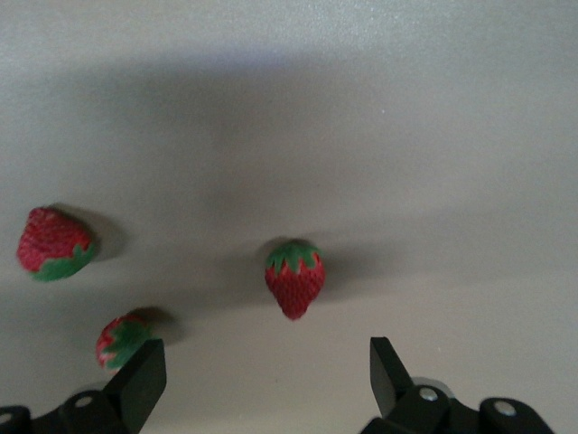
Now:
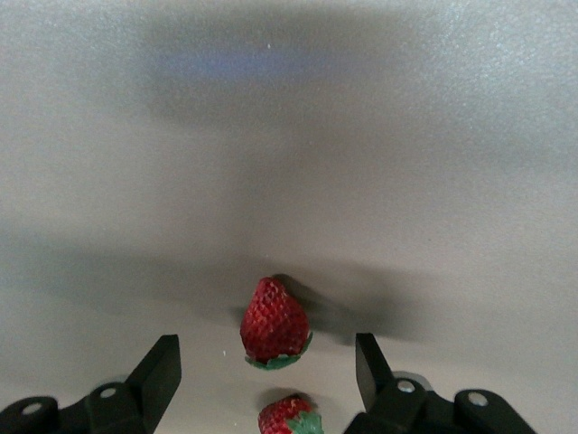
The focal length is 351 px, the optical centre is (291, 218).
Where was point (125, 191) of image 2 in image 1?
out of view
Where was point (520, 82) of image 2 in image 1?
out of view
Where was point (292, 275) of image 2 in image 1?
[60, 202]
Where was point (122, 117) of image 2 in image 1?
out of view
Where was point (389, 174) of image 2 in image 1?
[76, 86]
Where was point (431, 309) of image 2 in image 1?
[176, 193]
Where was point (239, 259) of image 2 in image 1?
[13, 203]
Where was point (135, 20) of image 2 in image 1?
out of view
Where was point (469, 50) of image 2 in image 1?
out of view
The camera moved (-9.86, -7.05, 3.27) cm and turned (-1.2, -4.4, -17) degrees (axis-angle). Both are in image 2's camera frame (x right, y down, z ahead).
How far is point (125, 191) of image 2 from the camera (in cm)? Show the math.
In image 1: out of view, so can't triangulate
Depth by eye ≈ 15.3 cm
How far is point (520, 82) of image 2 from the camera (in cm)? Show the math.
In image 1: out of view, so can't triangulate
Depth by eye ≈ 10.8 cm
